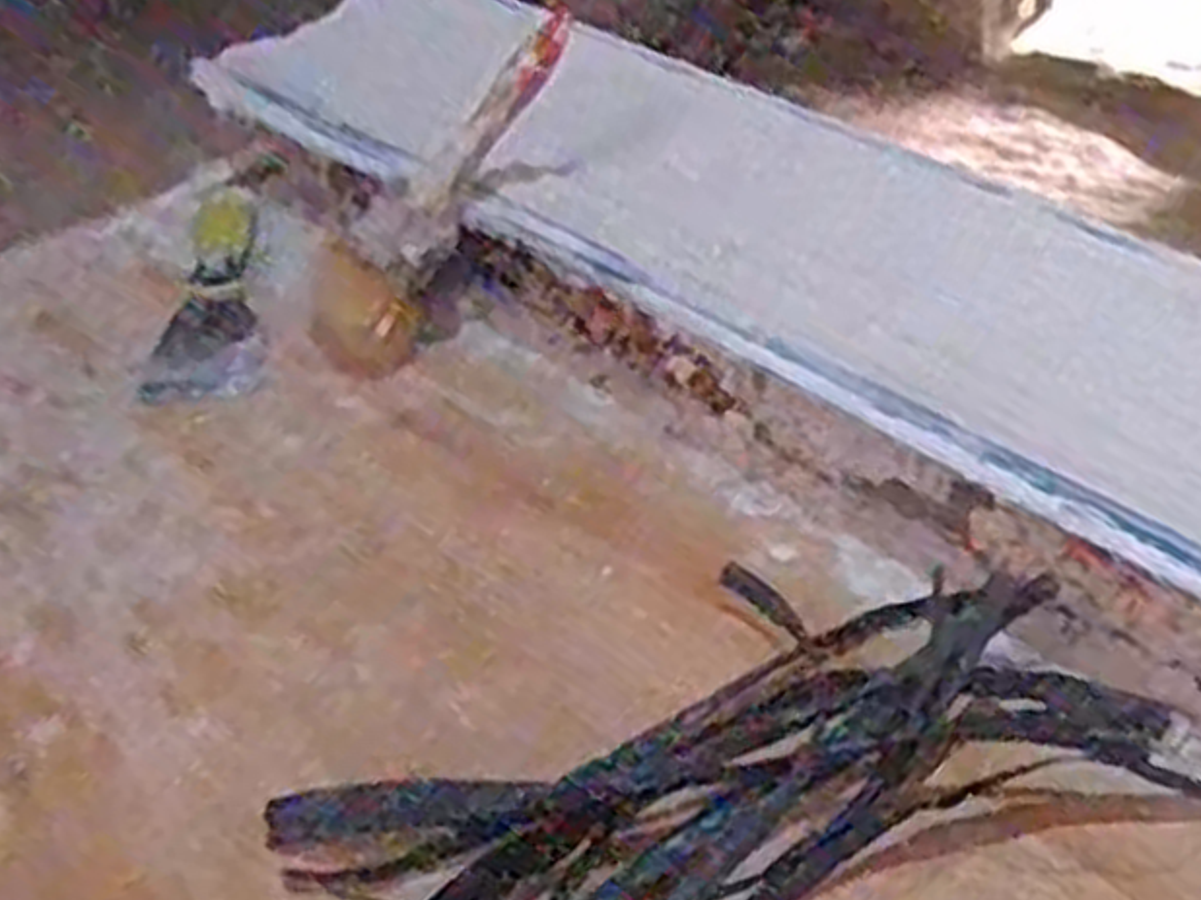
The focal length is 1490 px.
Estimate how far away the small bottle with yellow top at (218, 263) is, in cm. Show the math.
Opposite edges: (272, 153), (191, 401)
Physical size ≈ 14.2 cm
Size in pixels = sqrt((272 - 191)^2 + (401 - 153)^2) = 261 px
Distance from the camera = focal length * physical size / size in pixels = 1490 * 14.2 / 261 = 81.1 cm
